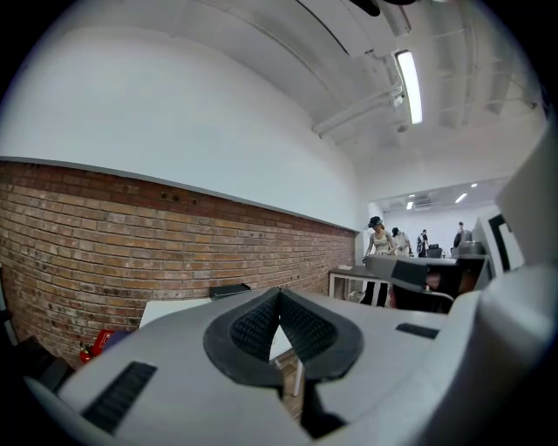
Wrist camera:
<question>Say which is more distant from the camera: the surface at 316,166 or the surface at 366,147.</question>
<answer>The surface at 366,147</answer>
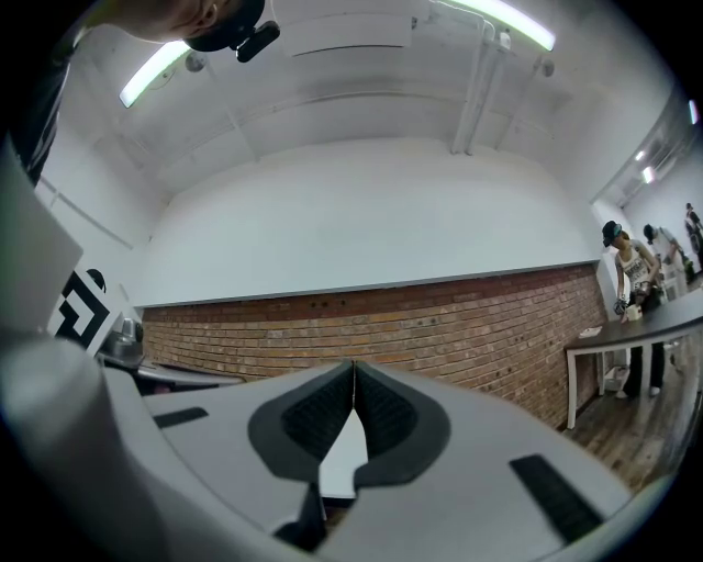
<question>Say which is more distant from the camera: the surface at 229,359 or the surface at 444,189.</question>
<answer>The surface at 444,189</answer>
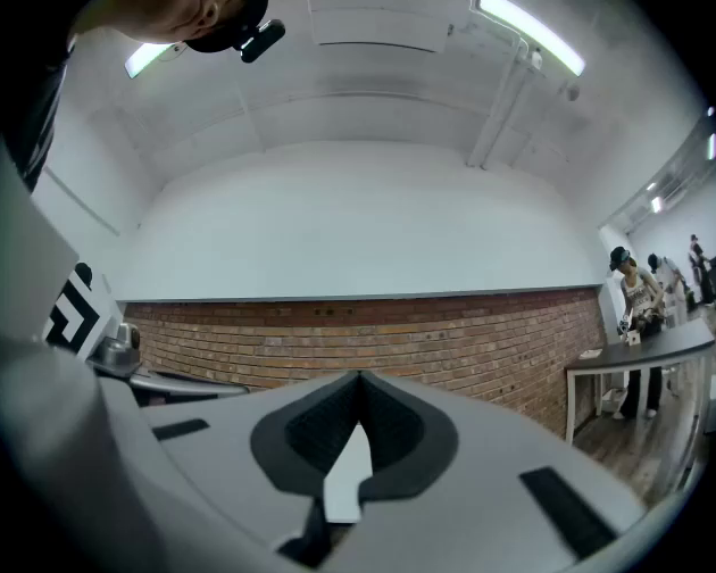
<question>Say which is more distant from the camera: the surface at 511,341 or the surface at 431,173.</question>
<answer>The surface at 431,173</answer>
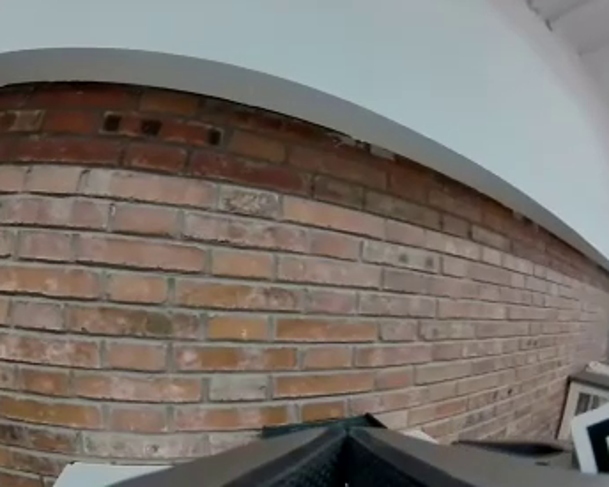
<question>Say which is more distant from the camera: the surface at 593,287 or the surface at 340,418.</question>
<answer>The surface at 593,287</answer>
